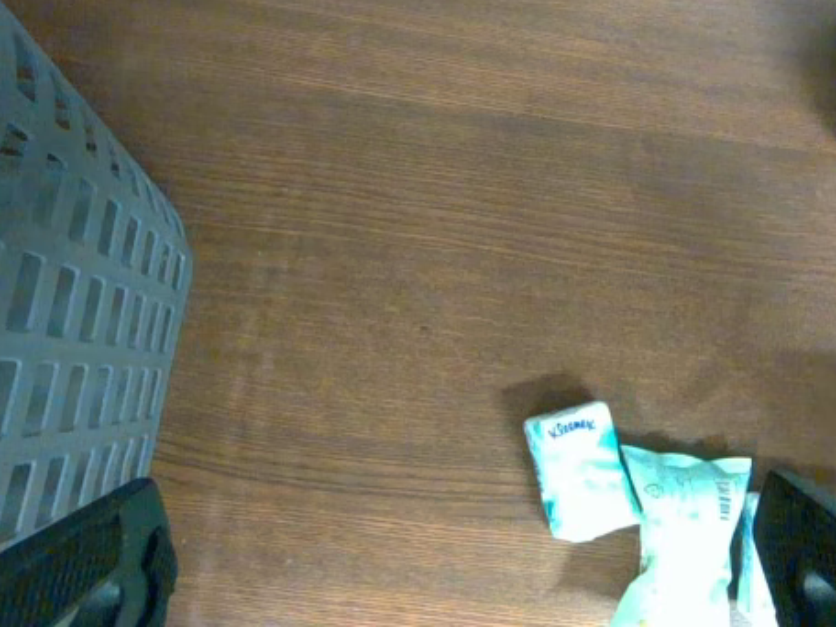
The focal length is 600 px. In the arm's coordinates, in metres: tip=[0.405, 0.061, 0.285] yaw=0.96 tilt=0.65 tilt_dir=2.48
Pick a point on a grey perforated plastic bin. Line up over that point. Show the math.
Grey perforated plastic bin: at (33, 253)
Going straight down, the gripper lands at: (445, 437)
Gap right in the picture ≈ -0.151 m
Gap up in the picture ≈ 0.070 m
Picture right, in the arm's axes = (cos(yaw), sin(yaw)) = (cos(0.96), sin(0.96)) = (0.574, 0.819)
Picture up, in the arm's axes = (-sin(yaw), cos(yaw)) = (-0.819, 0.574)
Move = gap right * picture right + gap up * picture up = -0.151 * (0.574, 0.819) + 0.070 * (-0.819, 0.574) = (-0.144, -0.083) m
Target = tip + move = (0.405, 0.061) + (-0.144, -0.083) = (0.261, -0.022) m
Distance to move = sqrt((-0.144)^2 + (-0.083)^2) = 0.166 m
Lined up before the move (within 0.02 m)? 0.166 >= 0.02, so no
